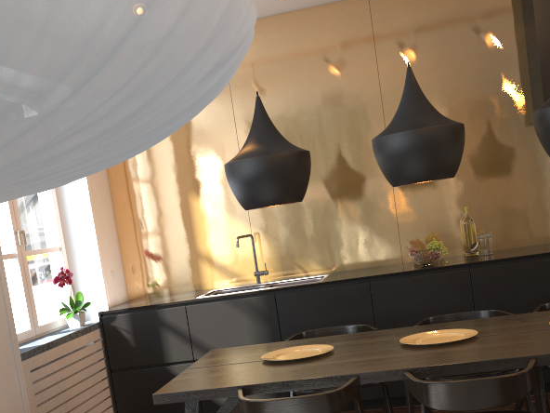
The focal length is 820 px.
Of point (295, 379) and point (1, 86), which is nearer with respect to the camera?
point (1, 86)

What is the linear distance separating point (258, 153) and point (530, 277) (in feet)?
7.52

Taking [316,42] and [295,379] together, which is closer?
[295,379]

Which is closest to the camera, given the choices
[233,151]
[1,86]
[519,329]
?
[1,86]

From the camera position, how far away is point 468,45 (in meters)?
5.96

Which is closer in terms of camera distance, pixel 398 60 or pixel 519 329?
pixel 519 329

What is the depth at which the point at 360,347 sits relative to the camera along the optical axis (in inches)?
155

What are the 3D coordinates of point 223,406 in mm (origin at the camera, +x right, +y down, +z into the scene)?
(-222, 867, 3511)

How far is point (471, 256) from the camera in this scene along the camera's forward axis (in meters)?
5.75

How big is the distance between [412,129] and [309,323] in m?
2.12

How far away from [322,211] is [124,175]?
5.11ft

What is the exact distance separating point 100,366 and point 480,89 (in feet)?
10.7

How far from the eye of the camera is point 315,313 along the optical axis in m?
5.44

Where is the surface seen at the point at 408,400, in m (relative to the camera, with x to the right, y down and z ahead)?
(0.53, 0.77, 3.26)

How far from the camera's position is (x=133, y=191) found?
20.9ft

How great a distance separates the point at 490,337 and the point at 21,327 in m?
22.6

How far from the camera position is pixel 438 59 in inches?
236

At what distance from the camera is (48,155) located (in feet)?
3.17

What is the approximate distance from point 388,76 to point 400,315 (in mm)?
1751

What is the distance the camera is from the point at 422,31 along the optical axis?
19.7 feet

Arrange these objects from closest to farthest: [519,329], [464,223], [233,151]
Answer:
[519,329] → [464,223] → [233,151]

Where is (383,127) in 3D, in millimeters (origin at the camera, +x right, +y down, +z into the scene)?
(765, -548, 6056)

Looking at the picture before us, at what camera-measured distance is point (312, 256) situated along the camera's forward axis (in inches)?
242
